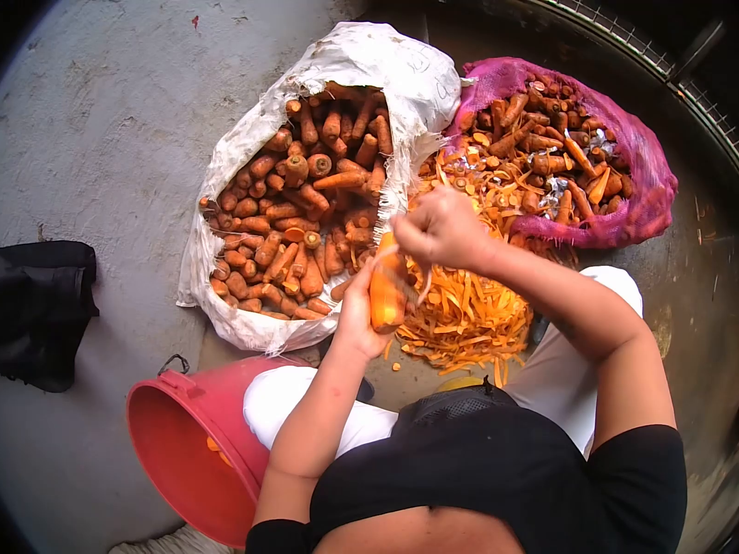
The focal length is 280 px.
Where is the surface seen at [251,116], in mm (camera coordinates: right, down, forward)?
(-332, -450, 650)

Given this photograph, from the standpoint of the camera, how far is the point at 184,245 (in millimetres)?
772

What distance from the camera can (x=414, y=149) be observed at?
0.67 metres

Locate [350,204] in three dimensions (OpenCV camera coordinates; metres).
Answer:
(-0.058, -0.220, 0.843)

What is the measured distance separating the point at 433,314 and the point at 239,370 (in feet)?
1.73

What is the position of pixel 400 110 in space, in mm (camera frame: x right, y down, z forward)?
(68, -397, 585)

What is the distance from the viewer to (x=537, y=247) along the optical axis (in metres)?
0.74

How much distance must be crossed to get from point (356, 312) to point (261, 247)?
59.4 cm

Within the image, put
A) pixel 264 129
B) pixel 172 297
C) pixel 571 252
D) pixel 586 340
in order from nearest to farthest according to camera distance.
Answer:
pixel 586 340, pixel 264 129, pixel 571 252, pixel 172 297

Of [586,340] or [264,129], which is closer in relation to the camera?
[586,340]

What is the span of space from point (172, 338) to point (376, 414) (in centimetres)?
84.0

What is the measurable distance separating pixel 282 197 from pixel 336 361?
64.1 centimetres

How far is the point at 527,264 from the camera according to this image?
25.7 centimetres

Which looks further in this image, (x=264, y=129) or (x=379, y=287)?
(x=264, y=129)

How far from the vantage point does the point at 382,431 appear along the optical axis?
0.41 meters

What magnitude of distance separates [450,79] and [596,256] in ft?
2.30

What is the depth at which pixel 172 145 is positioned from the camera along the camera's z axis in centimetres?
57.7

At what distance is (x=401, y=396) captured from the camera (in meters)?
0.83

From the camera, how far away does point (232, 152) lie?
2.134ft

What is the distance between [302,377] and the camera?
1.297ft

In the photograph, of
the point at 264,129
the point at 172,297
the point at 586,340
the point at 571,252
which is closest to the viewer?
the point at 586,340

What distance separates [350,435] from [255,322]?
486 mm
